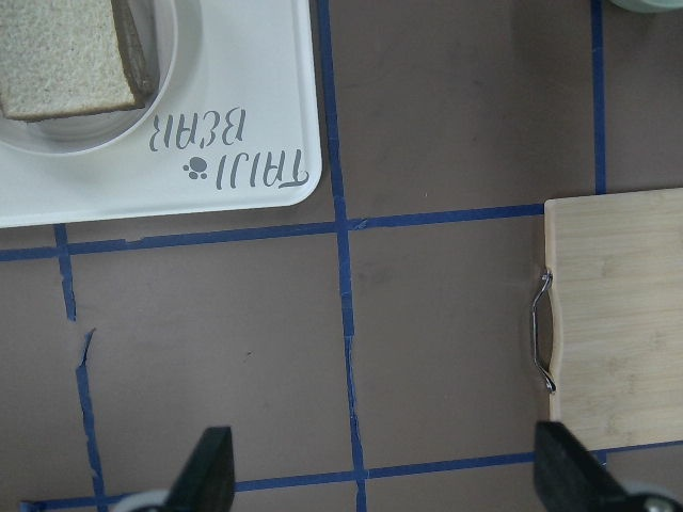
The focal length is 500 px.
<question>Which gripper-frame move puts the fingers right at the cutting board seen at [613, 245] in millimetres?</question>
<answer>right: 228, then up: 35, then forward: 289</answer>
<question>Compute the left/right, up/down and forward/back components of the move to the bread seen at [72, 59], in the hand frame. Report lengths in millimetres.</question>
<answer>left: 220, then up: 183, then forward: 238</answer>
